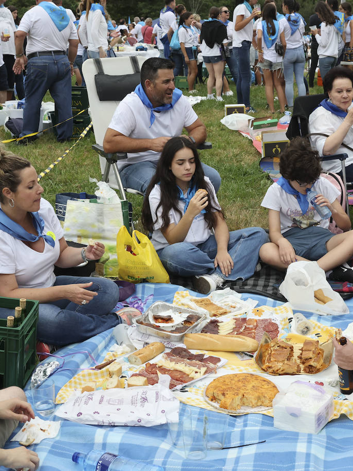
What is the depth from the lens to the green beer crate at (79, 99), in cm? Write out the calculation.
Edges: (75, 86), (76, 115)
Real size across the view ≈ 43.1 cm
Size in pixels = √((76 - 75)² + (115 - 86)²) = 29 px
Focal length ≈ 600 px
Depth = focal length × real size / size in pixels = 600 × 43.1 / 29 = 891.7 cm
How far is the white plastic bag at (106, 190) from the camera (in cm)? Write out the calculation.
Edges: (89, 177), (120, 201)
Real size across the view ≈ 31.1 cm
Size in pixels = √((120 - 89)² + (201 - 177)²) = 39 px
Depth = focal length × real size / size in pixels = 600 × 31.1 / 39 = 478.5 cm
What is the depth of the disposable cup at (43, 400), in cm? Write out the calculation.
Edges: (46, 380), (48, 415)
Real size across the view ≈ 17.9 cm
Size in pixels = √((48 - 46)² + (415 - 380)²) = 35 px
Depth = focal length × real size / size in pixels = 600 × 17.9 / 35 = 306.9 cm
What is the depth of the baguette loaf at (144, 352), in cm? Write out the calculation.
Edges: (129, 362), (164, 344)
Real size across the view ≈ 22.0 cm
Size in pixels = √((164 - 129)² + (362 - 344)²) = 39 px
Depth = focal length × real size / size in pixels = 600 × 22.0 / 39 = 338.5 cm
